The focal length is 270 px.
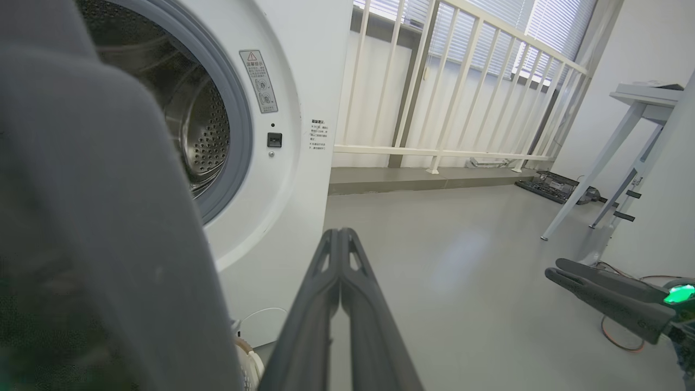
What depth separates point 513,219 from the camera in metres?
1.363

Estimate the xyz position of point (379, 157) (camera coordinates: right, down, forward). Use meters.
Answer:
(0.195, -0.197, 1.581)

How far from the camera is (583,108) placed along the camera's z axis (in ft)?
5.276

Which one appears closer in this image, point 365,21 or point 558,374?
point 558,374

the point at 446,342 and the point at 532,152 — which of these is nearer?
the point at 446,342

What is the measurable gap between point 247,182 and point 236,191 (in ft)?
0.069

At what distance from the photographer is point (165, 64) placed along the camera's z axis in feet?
1.634

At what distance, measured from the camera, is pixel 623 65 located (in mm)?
1410

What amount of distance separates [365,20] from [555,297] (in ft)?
3.942

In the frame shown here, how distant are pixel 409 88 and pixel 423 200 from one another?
575mm

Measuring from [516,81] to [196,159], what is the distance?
1.572 meters

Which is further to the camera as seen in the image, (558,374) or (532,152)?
(532,152)

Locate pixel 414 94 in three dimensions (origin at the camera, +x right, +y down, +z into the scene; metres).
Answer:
(0.338, -0.478, 1.327)

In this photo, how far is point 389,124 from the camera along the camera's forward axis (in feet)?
4.751

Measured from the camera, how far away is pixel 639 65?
52.97 inches

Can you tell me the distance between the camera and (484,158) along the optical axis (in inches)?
67.12

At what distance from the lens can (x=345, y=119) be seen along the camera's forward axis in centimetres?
134.8
